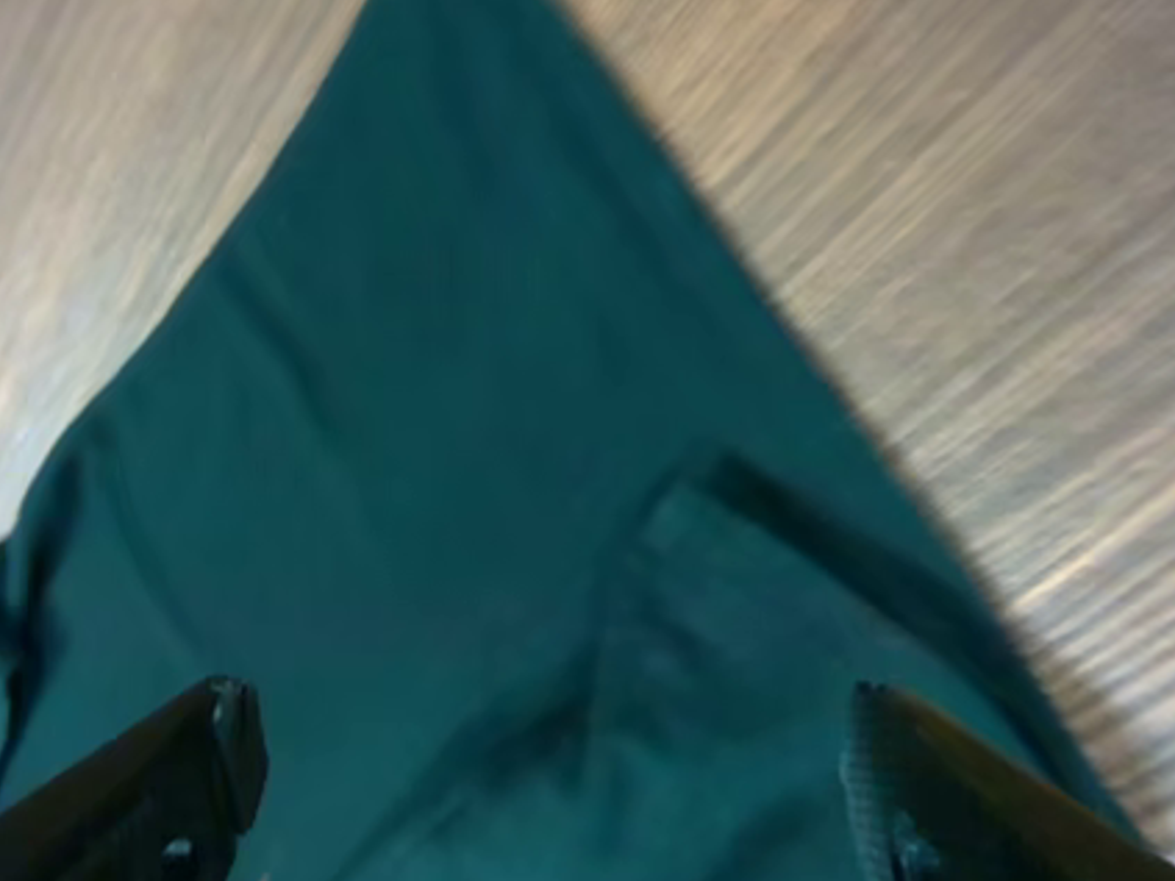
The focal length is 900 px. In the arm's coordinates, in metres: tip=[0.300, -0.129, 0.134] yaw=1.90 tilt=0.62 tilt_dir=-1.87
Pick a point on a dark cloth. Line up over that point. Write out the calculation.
Dark cloth: pixel (465, 490)
Where the gripper would land: (855, 497)
Error right in the image ≈ -0.117 m
Error up in the image ≈ -0.010 m
Image right, in the arm's axes = (cos(yaw), sin(yaw)) = (cos(1.90), sin(1.90)) = (-0.323, 0.946)
Image up, in the arm's axes = (-sin(yaw), cos(yaw)) = (-0.946, -0.323)
Move = error right × image right + error up × image up = -0.117 × (-0.323, 0.946) + (-0.010) × (-0.946, -0.323) = (0.047, -0.107) m
New position = tip + move = (0.300, -0.129) + (0.047, -0.107) = (0.347, -0.236) m
Distance to move = √(0.047² + (-0.107)²) = 0.117 m
Lined up already (within 0.02 m)? 0.117 ≥ 0.02, so no
